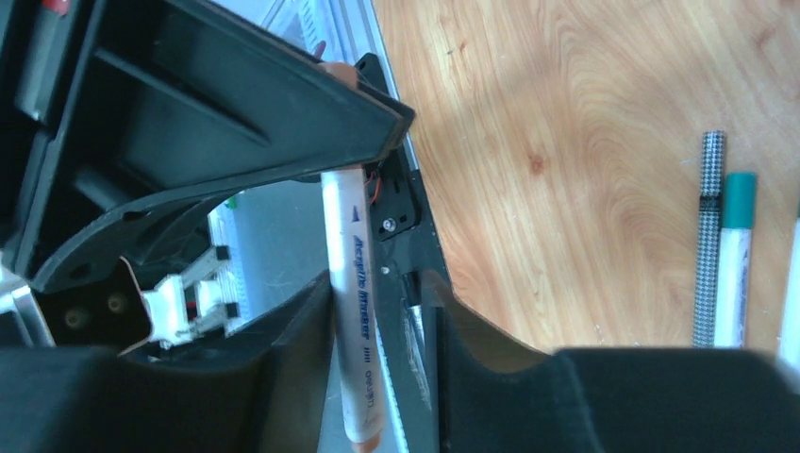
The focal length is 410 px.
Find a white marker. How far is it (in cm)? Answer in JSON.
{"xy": [348, 233], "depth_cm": 12.1}
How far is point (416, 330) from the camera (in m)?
0.40
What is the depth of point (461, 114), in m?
0.36
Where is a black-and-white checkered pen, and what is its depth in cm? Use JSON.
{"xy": [709, 214], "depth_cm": 22.8}
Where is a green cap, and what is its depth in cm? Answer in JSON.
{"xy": [740, 181], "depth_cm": 21.6}
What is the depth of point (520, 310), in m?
0.33
